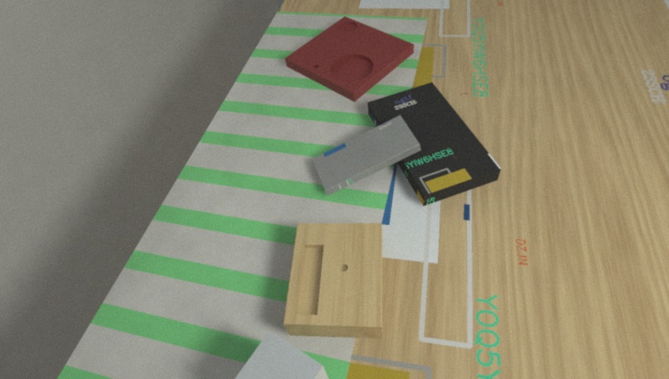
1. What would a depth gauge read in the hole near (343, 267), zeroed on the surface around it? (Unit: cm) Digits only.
0.3
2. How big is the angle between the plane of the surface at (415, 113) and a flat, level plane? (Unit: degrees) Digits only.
0
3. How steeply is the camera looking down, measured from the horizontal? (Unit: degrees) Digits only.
52
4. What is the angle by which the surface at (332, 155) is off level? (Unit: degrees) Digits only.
12
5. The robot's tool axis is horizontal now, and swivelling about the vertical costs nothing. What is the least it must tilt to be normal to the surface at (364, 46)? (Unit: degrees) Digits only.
90
